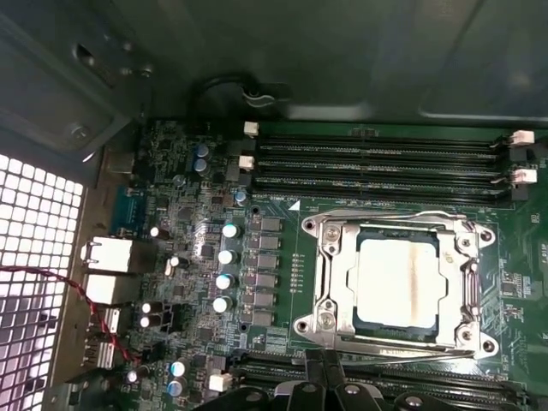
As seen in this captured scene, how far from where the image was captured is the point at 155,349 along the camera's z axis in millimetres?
186

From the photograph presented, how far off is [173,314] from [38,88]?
12.4 cm

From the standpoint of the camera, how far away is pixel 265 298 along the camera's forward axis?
186 mm

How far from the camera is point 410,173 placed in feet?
0.620

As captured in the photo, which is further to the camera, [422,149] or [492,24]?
[422,149]

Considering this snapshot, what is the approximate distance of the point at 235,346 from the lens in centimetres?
18.3

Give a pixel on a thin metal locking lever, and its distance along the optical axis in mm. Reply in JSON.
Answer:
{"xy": [437, 357], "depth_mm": 173}

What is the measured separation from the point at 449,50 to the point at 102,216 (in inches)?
7.47

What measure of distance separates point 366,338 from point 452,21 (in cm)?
14.7

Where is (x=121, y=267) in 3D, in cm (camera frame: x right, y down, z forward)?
(-7.9, 3.0, 17.5)

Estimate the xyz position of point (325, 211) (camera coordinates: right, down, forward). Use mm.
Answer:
(29, 0, 190)

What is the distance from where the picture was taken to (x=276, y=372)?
178 mm

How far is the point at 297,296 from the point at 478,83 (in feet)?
0.446

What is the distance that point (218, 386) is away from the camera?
0.172 m

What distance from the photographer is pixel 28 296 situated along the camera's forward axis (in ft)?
0.528

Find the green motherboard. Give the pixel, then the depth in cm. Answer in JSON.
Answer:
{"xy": [282, 257], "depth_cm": 18.9}

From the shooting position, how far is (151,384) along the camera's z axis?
185 mm

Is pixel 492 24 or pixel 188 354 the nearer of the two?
pixel 492 24

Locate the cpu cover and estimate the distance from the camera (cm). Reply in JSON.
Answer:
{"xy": [330, 282], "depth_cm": 18.1}
